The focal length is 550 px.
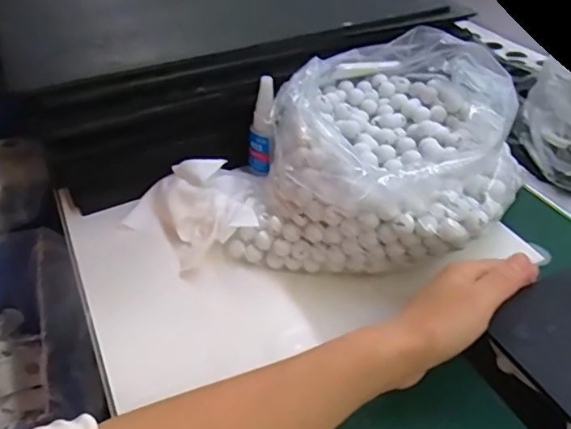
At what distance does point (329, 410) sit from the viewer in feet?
1.095

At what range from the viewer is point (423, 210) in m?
0.419

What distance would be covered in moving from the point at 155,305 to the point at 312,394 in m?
0.204

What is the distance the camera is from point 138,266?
511 millimetres

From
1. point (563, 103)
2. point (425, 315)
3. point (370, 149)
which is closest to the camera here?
point (425, 315)

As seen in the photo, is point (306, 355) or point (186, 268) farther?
point (186, 268)

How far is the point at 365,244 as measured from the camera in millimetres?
438

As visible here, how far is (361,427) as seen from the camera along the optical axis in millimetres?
375

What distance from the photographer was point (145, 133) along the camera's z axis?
0.547 metres

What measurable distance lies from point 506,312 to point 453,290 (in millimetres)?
81

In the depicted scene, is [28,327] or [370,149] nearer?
[370,149]

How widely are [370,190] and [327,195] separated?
56 millimetres

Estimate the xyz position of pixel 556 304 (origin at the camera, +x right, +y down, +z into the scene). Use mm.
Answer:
(201, 67, 410)

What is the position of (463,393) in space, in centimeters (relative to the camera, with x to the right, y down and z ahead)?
(12.5, 12.6, 38.7)

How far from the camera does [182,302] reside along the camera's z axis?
19.15 inches

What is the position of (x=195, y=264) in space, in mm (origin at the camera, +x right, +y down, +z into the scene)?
(-80, 44, 489)

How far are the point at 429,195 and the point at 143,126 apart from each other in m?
0.289

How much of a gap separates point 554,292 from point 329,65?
0.298m

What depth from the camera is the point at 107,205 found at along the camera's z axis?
0.566 meters

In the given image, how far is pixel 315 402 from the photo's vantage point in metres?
0.327

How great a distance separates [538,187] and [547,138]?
2.22 inches

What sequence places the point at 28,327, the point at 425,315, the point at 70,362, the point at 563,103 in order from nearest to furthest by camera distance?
the point at 425,315
the point at 563,103
the point at 70,362
the point at 28,327

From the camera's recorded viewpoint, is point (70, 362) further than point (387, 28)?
Yes
